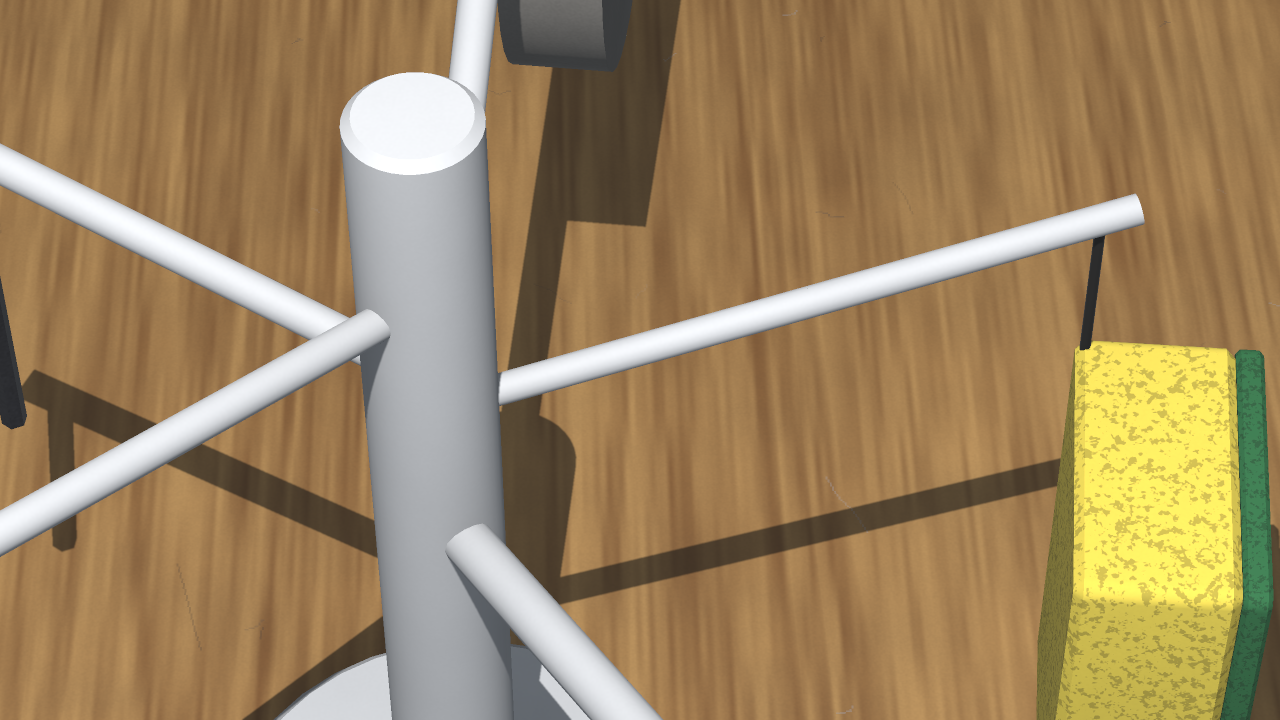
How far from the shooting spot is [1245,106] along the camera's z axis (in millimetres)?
1047

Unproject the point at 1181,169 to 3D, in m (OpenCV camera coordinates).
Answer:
(0.151, -0.053, 1.031)

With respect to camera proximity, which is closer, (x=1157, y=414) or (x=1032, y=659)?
(x=1157, y=414)

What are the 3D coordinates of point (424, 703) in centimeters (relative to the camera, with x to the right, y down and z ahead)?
(-4.7, 7.5, 81.1)

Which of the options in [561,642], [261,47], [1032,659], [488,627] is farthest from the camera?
[261,47]

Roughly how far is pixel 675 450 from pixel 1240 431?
0.727 ft

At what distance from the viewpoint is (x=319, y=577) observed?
0.93 m

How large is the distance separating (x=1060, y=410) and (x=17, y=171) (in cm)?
32.6

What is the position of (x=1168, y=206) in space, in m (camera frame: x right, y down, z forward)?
(0.146, -0.042, 1.021)

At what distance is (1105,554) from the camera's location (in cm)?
75.1

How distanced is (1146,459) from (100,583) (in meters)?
0.29

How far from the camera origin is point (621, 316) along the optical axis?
0.99 metres

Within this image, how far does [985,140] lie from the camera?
40.88 inches

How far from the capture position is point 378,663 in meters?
0.90

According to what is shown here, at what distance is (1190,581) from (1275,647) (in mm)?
180

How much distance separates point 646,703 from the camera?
722mm

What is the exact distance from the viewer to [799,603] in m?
0.93

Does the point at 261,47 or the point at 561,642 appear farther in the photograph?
the point at 261,47

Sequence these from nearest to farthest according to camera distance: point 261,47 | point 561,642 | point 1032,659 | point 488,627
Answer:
point 561,642, point 488,627, point 1032,659, point 261,47

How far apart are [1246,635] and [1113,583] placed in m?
0.03

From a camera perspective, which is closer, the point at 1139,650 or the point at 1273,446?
the point at 1139,650

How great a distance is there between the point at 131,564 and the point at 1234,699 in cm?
30.5

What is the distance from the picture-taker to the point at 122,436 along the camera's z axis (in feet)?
3.17
